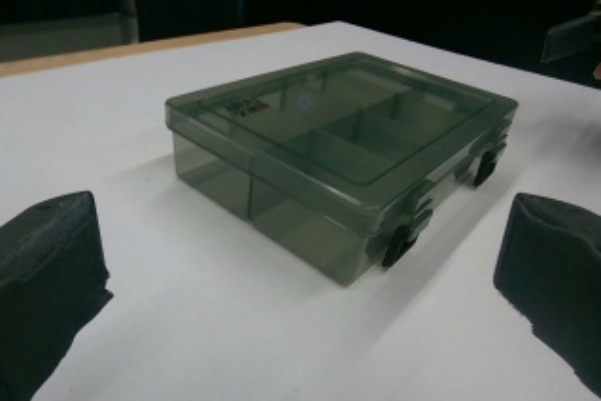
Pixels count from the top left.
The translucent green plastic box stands 0.046 m high.
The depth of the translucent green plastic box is 0.188 m.
